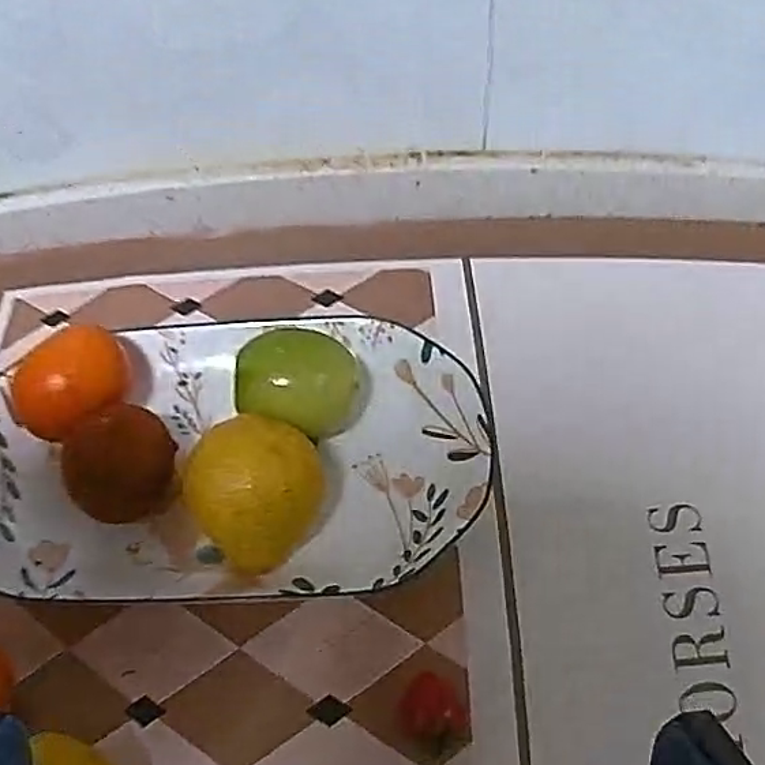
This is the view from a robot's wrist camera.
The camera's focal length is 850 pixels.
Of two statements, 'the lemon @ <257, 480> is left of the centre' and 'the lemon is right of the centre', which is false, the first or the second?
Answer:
the second
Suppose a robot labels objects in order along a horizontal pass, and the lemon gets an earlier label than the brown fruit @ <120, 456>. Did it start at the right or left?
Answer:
right
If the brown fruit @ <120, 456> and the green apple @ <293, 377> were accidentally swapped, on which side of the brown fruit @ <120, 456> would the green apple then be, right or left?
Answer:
left
